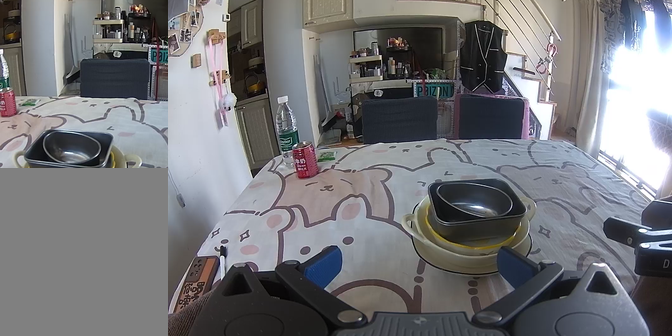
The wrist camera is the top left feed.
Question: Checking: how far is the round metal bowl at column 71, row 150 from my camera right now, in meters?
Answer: Approximately 0.390 m.

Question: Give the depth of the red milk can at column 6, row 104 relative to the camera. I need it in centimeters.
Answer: It's about 75.7 cm away.

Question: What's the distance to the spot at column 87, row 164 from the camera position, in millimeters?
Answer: Estimated at 309 mm.

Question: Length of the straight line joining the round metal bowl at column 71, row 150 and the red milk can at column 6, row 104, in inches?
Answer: That's roughly 17.8 in.

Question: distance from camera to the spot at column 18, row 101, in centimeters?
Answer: Looks like 92.3 cm.

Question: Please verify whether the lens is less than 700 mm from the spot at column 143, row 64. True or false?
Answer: false

